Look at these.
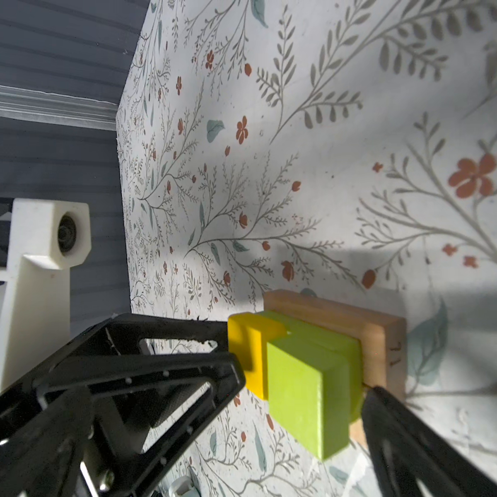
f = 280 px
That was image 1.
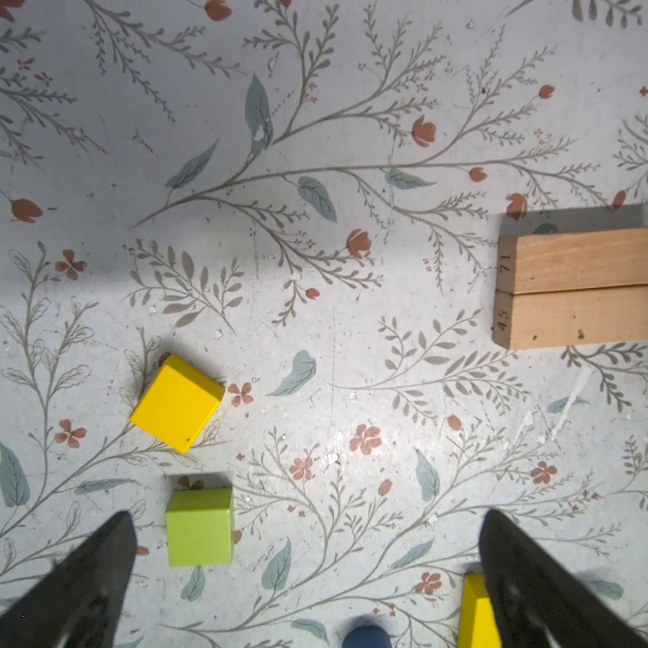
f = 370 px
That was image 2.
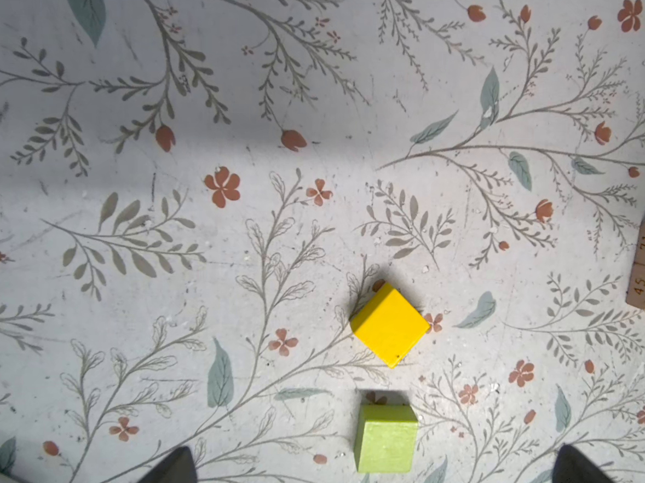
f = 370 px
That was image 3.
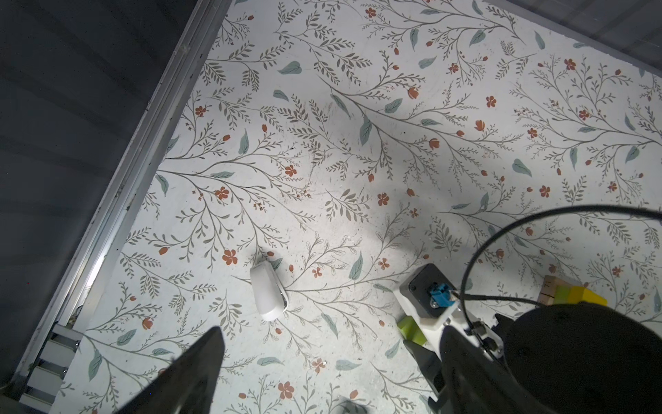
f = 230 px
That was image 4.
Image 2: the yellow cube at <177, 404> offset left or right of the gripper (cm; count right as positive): -6
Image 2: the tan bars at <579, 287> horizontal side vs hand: right
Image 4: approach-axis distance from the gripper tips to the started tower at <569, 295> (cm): 15
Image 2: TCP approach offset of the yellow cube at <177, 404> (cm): 7
